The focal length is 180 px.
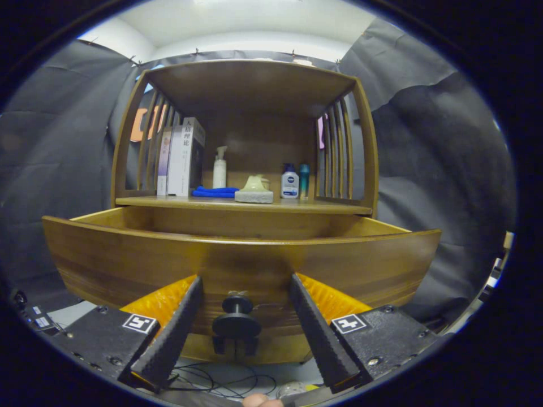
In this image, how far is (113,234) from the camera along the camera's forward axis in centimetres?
11.1

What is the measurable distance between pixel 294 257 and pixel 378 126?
1132mm

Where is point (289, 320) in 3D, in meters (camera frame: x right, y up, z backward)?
(0.022, -0.130, -0.141)

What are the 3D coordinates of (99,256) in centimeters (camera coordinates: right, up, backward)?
(-16.5, -6.1, -10.8)

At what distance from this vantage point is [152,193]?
0.435 meters

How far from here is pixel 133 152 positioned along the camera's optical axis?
86.6 cm

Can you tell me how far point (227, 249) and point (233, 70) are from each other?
48.6 centimetres

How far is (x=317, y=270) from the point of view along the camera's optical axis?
0.464 feet

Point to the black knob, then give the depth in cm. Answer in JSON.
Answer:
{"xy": [237, 319], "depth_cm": 9.0}

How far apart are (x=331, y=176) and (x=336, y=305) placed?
503 mm

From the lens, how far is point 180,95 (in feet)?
1.406

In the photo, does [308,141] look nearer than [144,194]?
No

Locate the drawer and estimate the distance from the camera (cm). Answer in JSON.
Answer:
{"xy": [244, 254], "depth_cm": 13.1}

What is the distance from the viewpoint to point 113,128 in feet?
2.465

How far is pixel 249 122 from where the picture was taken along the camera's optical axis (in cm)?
63.5

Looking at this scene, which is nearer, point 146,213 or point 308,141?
point 146,213

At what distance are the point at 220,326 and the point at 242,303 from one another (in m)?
0.030

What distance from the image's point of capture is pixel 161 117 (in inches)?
17.66

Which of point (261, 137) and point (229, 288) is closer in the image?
point (229, 288)
